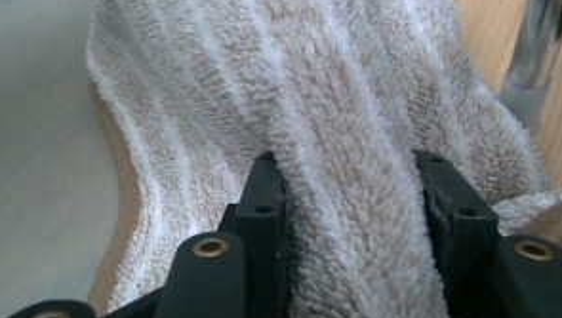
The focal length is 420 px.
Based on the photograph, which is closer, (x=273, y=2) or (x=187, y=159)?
(x=273, y=2)

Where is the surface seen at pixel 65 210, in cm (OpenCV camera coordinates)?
(-7.4, 1.8, 14.6)

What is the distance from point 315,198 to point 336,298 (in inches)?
0.77

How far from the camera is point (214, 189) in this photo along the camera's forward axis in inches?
4.52

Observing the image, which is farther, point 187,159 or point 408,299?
point 187,159

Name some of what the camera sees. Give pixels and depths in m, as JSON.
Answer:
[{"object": "towel", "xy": [324, 111], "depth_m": 0.091}]

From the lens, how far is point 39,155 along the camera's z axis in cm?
16.6

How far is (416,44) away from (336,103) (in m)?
0.044

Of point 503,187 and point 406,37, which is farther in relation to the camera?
point 406,37

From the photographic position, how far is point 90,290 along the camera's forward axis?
0.113 meters

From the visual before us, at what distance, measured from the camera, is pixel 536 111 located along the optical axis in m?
0.125

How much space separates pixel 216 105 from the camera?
116 mm

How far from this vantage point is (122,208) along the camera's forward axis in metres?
0.136

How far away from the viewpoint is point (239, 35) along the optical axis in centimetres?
10.6

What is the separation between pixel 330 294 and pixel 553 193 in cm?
5.7

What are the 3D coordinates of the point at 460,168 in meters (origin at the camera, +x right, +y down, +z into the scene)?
(0.046, 0.002, 0.102)

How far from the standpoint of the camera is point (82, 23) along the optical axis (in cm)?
21.9
